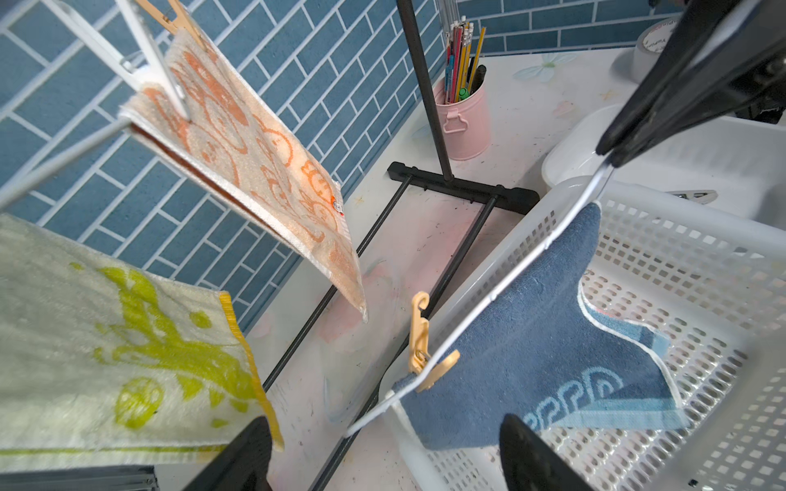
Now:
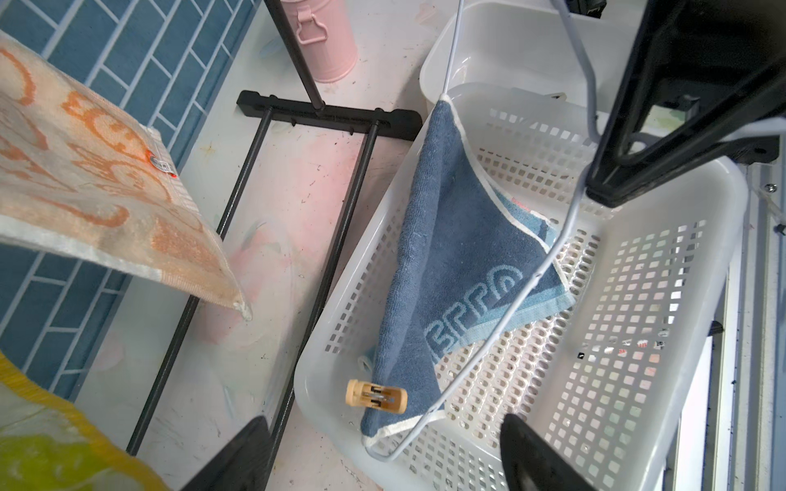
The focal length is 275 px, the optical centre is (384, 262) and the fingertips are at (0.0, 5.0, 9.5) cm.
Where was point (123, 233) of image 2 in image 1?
[320, 246]
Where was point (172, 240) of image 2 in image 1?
[338, 256]
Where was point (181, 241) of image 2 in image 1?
[341, 258]
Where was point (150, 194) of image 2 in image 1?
[329, 225]
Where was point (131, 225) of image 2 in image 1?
[324, 243]
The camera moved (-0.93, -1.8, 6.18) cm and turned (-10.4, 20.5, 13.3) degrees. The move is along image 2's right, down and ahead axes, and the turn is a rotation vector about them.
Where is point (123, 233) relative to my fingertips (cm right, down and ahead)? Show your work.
Same point in image 1: (320, 246)
Lens distortion: small
With the camera's turn undone = (320, 246) rotated by (10.4, -20.5, -13.3) degrees = (190, 219)
Disparity in x = 190 - 123 = 67 px
Pixels from centre = 190 - 384 = -194 px
Depth = (focal length * move right - pixels from centre * move ahead) / disparity = (275 * (-0.93) - (-194) * 6.18) / 67 = (-255.75 - (-1198.92)) / 67 = 943.17 / 67 = 14.1 cm
Right of the camera = (x - centre x) * depth / focal length = (123 - 384) * 14.1 / 275 = -13.4 cm
Down from the camera = (y - centre y) * depth / focal length = (233 - 262) * 14.1 / 275 = -1.5 cm
Offset = (right, down, depth) - fingertips = (-13.4, -1.5, 14.1) - (0.0, 5.0, 9.5) = (-13.4, -6.5, 4.6) cm
Is that point where the fingertips would close? no
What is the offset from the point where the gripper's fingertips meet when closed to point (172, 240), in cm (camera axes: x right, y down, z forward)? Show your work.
Same point in image 1: (338, 256)
Lens distortion: small
With the camera's turn undone = (338, 256) rotated by (10.4, -20.5, -13.3) degrees = (217, 226)
Disparity in x = 217 - 172 = 45 px
Pixels from centre = 217 - 384 = -167 px
Depth = (focal length * move right - pixels from centre * move ahead) / disparity = (275 * (-0.93) - (-167) * 6.18) / 45 = (-255.75 - (-1032.06)) / 45 = 776.31 / 45 = 17.3 cm
Right of the camera = (x - centre x) * depth / focal length = (172 - 384) * 17.3 / 275 = -13.3 cm
Down from the camera = (y - centre y) * depth / focal length = (240 - 262) * 17.3 / 275 = -1.4 cm
Offset = (right, down, depth) - fingertips = (-13.3, -1.4, 17.3) - (0.0, 5.0, 9.5) = (-13.3, -6.4, 7.8) cm
Is that point where the fingertips would close? no
